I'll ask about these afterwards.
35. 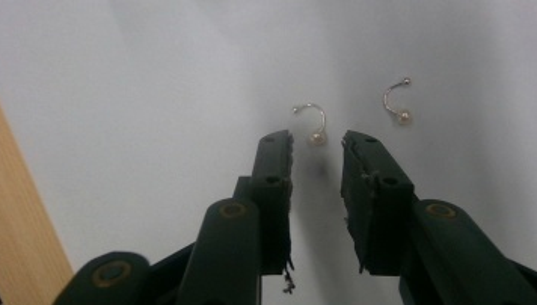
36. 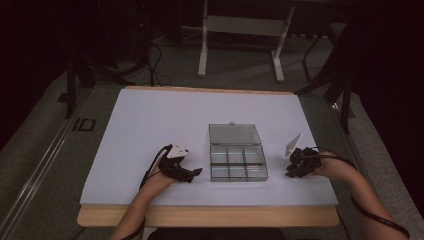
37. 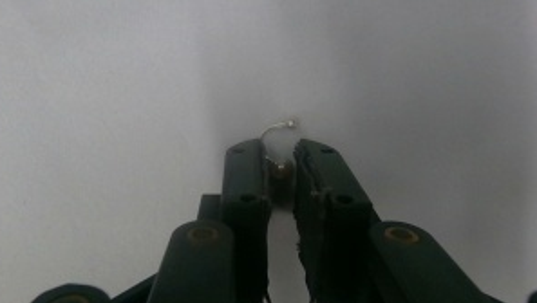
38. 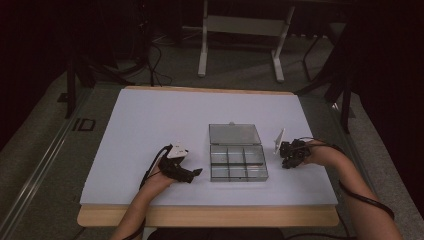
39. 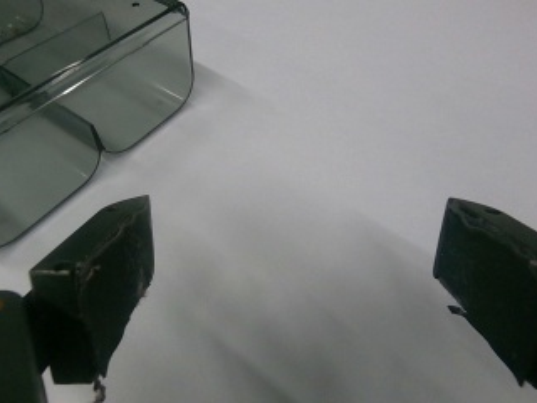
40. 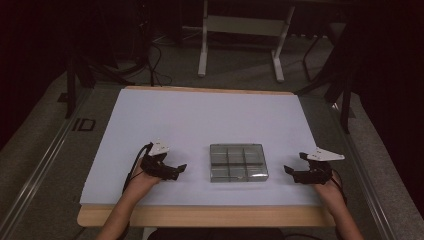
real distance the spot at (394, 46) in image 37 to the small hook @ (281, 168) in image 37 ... 1.8 in
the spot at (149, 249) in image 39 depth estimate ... 3.4 in
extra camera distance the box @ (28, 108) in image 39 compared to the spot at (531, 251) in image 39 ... 1.8 in
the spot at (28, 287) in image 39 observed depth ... 5.0 in
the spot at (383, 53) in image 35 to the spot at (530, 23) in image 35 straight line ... 2.1 in
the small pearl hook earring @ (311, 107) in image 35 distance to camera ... 4.7 in
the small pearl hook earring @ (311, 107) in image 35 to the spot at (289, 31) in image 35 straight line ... 1.1 in
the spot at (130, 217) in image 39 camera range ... 3.1 in
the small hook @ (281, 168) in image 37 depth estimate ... 3.7 in
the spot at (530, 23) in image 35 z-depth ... 4.4 in
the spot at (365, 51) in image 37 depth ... 4.1 in
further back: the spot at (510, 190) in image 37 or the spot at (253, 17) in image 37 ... the spot at (510, 190) in image 37
